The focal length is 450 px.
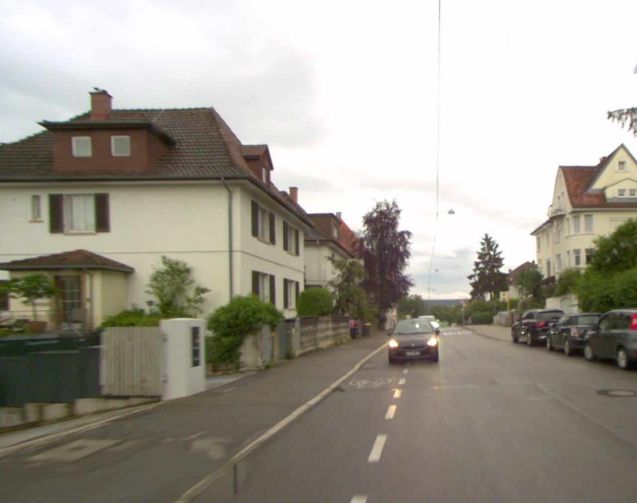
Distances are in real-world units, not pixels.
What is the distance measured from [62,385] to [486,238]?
6724cm

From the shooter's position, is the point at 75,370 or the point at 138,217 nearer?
the point at 75,370

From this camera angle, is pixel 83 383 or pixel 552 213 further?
pixel 552 213

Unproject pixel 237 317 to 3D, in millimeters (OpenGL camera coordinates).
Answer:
(-2062, -1870, -13266)

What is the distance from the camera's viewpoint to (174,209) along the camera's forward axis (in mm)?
20908

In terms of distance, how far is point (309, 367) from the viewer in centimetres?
1419

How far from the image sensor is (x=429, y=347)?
1479 centimetres

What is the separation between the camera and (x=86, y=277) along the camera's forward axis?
64.8ft

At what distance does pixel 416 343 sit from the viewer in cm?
1393

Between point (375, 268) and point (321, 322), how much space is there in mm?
28714

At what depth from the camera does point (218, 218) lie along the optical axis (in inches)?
806

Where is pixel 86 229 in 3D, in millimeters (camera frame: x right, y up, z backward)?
(-9068, 708, -21958)

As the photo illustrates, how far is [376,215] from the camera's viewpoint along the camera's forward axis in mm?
46853

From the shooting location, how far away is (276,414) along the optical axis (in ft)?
26.3

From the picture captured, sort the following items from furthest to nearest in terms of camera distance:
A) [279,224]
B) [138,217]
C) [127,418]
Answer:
[279,224], [138,217], [127,418]

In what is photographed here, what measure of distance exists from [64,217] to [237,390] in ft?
47.8

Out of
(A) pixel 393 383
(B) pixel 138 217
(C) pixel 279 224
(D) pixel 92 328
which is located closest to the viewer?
(A) pixel 393 383

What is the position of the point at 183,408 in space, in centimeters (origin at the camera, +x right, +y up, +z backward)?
(-245, -302, -918)

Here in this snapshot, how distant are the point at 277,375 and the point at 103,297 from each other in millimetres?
9795

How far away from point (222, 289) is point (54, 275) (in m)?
5.83

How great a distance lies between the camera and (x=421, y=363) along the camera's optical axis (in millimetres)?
13866

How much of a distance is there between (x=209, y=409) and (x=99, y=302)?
12.6 m

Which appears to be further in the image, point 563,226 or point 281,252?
point 563,226
